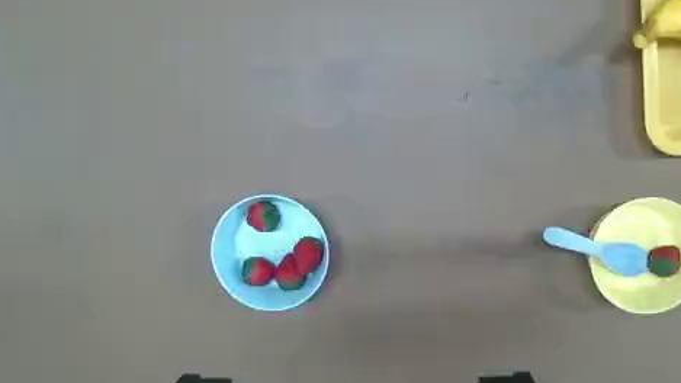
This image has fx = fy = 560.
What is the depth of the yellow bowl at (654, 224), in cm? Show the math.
True span ≈ 11.8 cm
Edge pixels: (648, 198), (648, 314)
Apparent span = 314 - 198 = 116 px
Depth = focal length · true span / apparent span = 560 · 11.8 / 116 = 57.0 cm
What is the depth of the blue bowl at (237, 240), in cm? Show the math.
True span ≈ 11.9 cm
Edge pixels: (270, 195), (270, 309)
Apparent span = 309 - 195 = 114 px
Depth = focal length · true span / apparent span = 560 · 11.9 / 114 = 58.5 cm
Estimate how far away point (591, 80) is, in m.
0.588
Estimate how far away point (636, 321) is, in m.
0.619
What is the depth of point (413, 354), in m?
0.626
